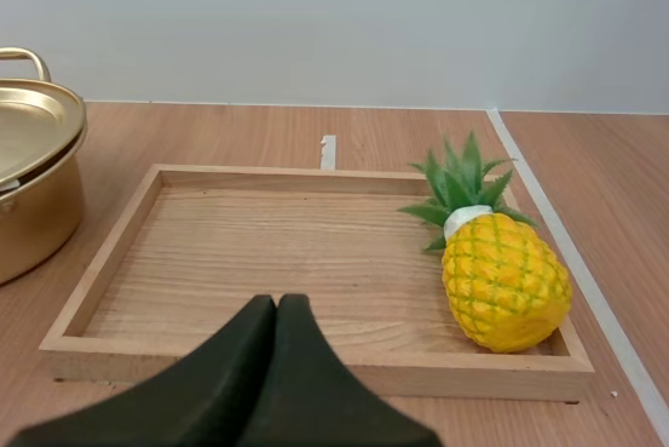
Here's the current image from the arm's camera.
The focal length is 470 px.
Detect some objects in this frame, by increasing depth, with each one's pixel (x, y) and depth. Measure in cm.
1. yellow toy pineapple: [507, 290], 20.8 cm
2. wooden tray: [192, 245], 30.0 cm

